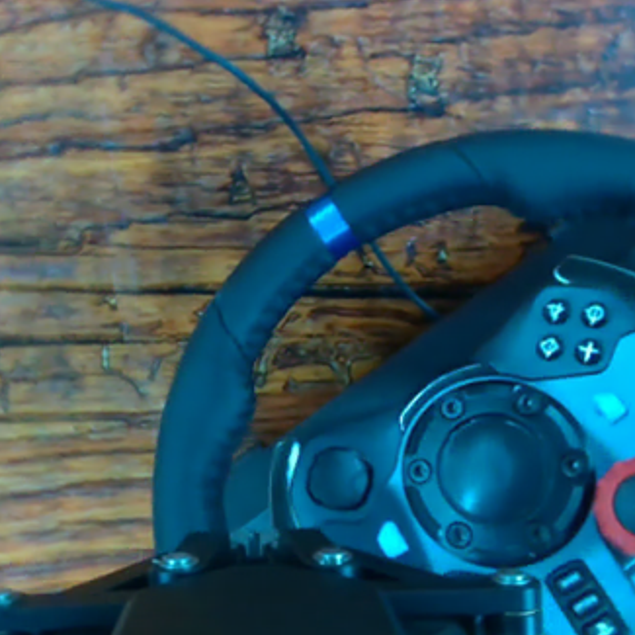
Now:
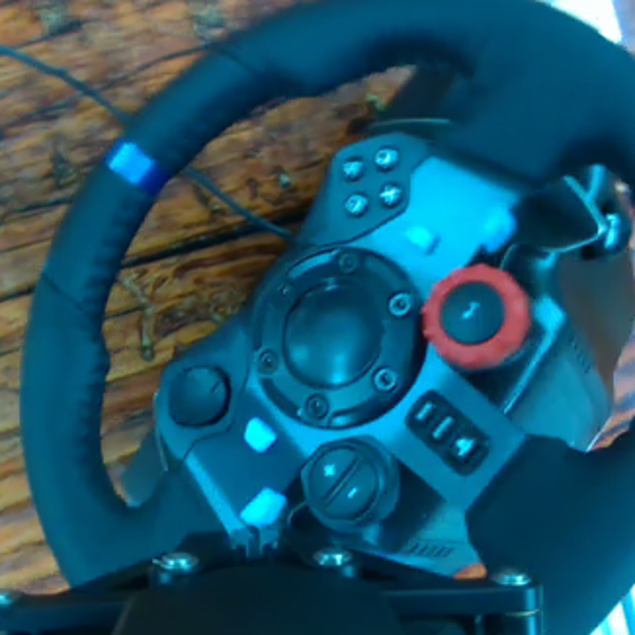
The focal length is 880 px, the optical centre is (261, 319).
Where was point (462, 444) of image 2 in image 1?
[602, 628]
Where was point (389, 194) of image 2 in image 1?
[588, 351]
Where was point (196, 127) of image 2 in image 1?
[404, 210]
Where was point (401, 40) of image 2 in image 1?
out of view
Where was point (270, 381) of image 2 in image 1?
[416, 491]
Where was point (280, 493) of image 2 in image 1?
hidden
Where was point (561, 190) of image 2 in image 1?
out of view
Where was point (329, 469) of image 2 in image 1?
hidden
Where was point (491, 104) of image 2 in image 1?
out of view
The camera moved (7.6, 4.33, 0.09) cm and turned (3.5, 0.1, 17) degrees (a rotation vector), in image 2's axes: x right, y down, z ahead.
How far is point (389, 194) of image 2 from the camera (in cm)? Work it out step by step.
In image 1: (588, 351)
Lens distortion: small
Without the rotation = (588, 351) rotated by (-3.5, -0.1, -17) degrees = (589, 307)
Parallax in x = 589 - 389 = 200 px
Pixels from centre = 589 - 261 = 328 px
Depth = (focal length × move right - pixels from centre × move ahead) / parallax = (880 × 7.6 - 328 × 0.09) / 200 = (6688 - 29.52) / 200 = 6658.48 / 200 = 33.3 cm
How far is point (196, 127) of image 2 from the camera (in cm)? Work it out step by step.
In image 1: (404, 210)
Lens distortion: small
Without the rotation = (404, 210) rotated by (-3.5, -0.1, -17) degrees = (371, 227)
Parallax in x = 371 - 196 = 175 px
Pixels from centre = 371 - 261 = 110 px
Depth = (focal length × move right - pixels from centre × move ahead) / parallax = (880 × 7.6 - 110 × 0.09) / 175 = (6688 - 9.9) / 175 = 6678.1 / 175 = 38.2 cm
